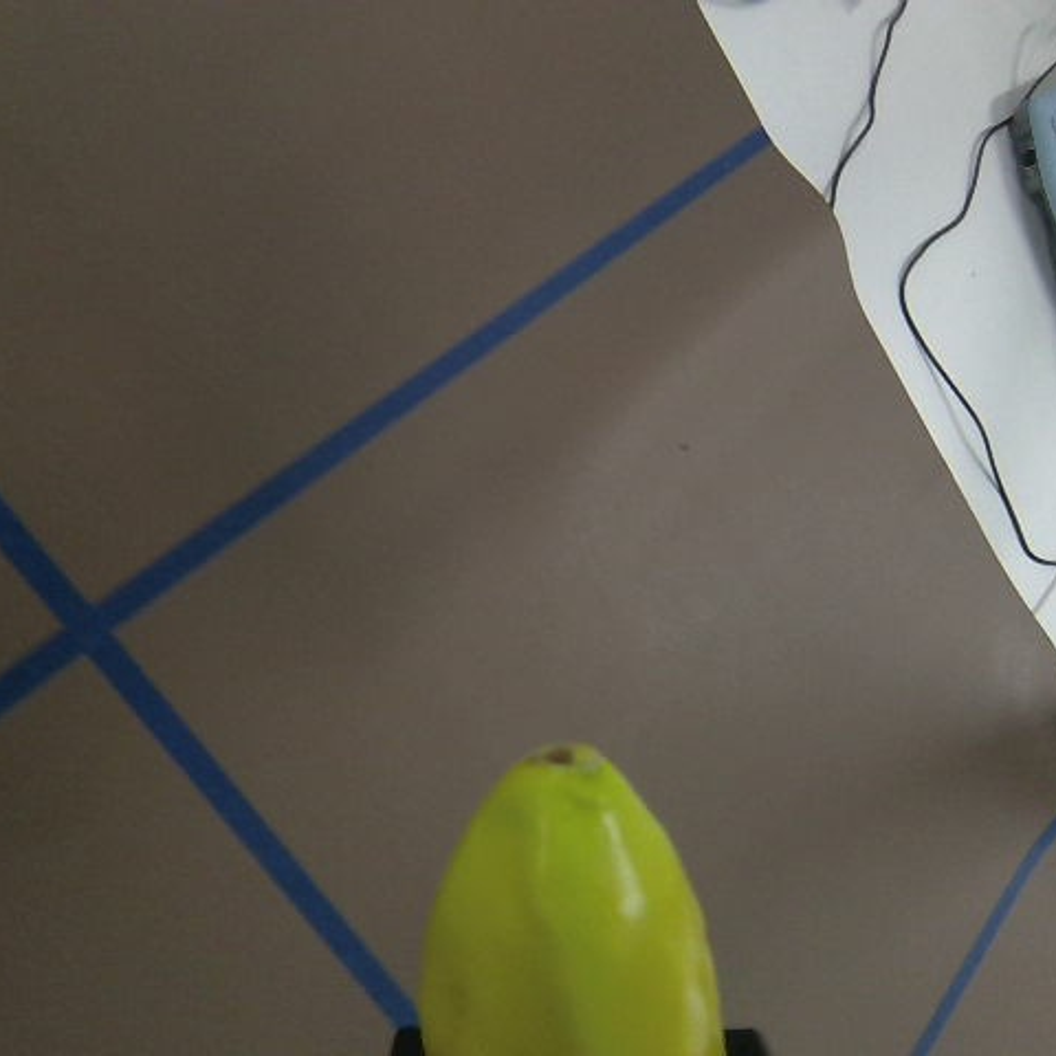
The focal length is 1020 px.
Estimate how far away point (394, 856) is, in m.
0.368
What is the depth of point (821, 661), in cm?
49.1
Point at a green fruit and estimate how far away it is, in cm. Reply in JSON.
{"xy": [566, 933], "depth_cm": 13.6}
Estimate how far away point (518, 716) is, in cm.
40.1
